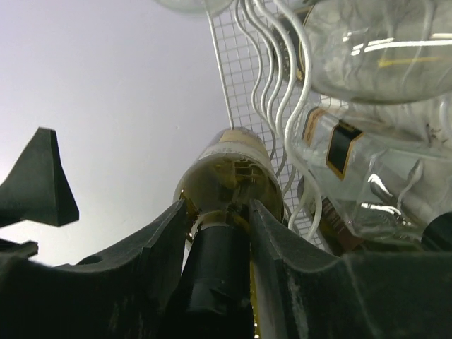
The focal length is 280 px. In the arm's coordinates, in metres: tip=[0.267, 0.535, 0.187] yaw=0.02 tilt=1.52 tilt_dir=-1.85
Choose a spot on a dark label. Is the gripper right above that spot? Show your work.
Dark label: at (344, 134)
Spot straight below the gripper: (217, 207)
Error right in the image ≈ 0.013 m
Error up in the image ≈ -0.081 m (measured in the arm's xy plane; from this camera angle, the point appears above the landing spot)
Image right, in the arm's axes = (cos(yaw), sin(yaw)) = (cos(0.02), sin(0.02)) = (1.000, 0.020)
Image up, in the arm's axes = (-sin(yaw), cos(yaw)) = (-0.020, 1.000)
Move = error right × image right + error up × image up = 0.013 × (1.000, 0.020) + (-0.081) × (-0.020, 1.000) = (0.015, -0.081) m
Target = tip + move = (0.267, 0.535) + (0.015, -0.081) = (0.282, 0.454) m
Distance to move = √(0.015² + (-0.081)²) = 0.082 m
Lined up (within 0.02 m)? 0.082 ≥ 0.02, so no
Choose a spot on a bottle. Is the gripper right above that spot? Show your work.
Bottle: at (382, 52)
Spot straight below the gripper: (217, 207)
Error right in the image ≈ -0.052 m (measured in the arm's xy plane; from this camera angle, the point appears right of the landing spot)
Error up in the image ≈ -0.044 m (measured in the arm's xy plane; from this camera angle, the point appears above the landing spot)
Image right, in the arm's axes = (cos(yaw), sin(yaw)) = (cos(0.02), sin(0.02)) = (1.000, 0.020)
Image up, in the arm's axes = (-sin(yaw), cos(yaw)) = (-0.020, 1.000)
Move = error right × image right + error up × image up = -0.052 × (1.000, 0.020) + (-0.044) × (-0.020, 1.000) = (-0.051, -0.045) m
Target = tip + move = (0.267, 0.535) + (-0.051, -0.045) = (0.216, 0.490) m
Distance to move = √((-0.051)² + (-0.045)²) = 0.068 m
Lined up (within 0.02 m)? 0.068 ≥ 0.02, so no
